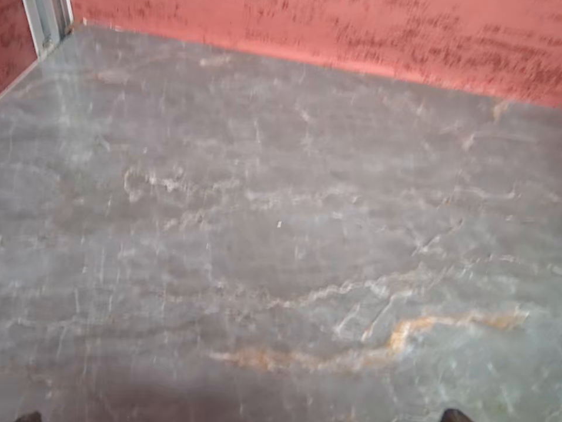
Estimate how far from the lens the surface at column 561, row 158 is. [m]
0.359 metres
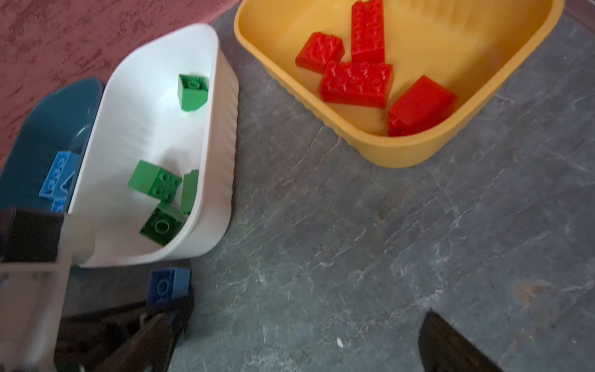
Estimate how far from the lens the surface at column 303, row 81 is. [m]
0.283 metres
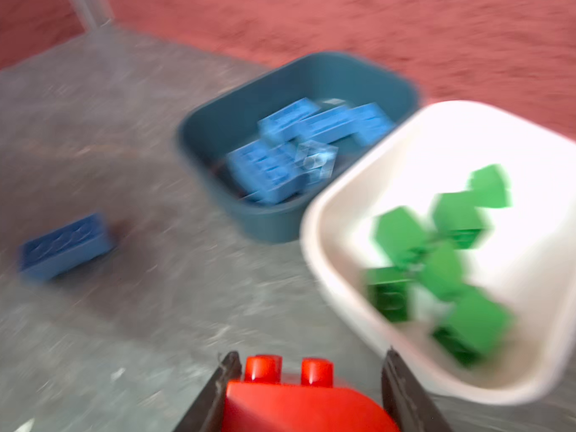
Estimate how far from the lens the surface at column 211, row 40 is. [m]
0.542 metres
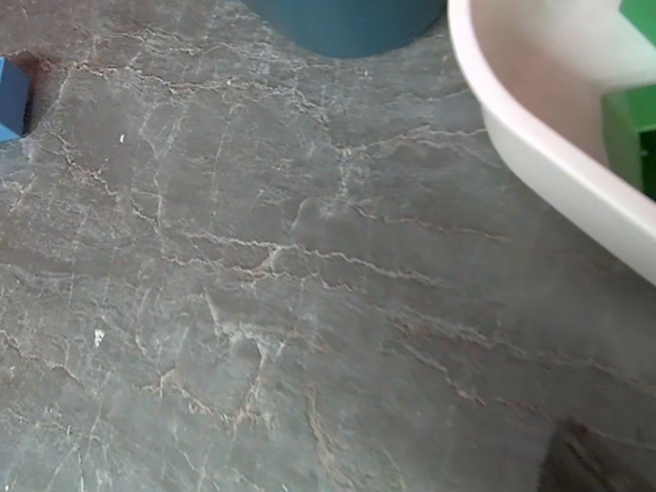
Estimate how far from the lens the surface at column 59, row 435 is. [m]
0.221 metres
